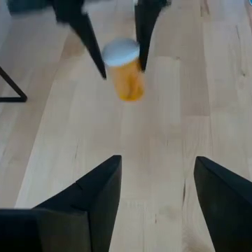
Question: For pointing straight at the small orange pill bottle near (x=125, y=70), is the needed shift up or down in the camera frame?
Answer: up

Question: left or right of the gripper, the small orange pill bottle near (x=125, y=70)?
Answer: left

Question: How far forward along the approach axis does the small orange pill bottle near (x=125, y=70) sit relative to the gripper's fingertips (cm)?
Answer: 15.4

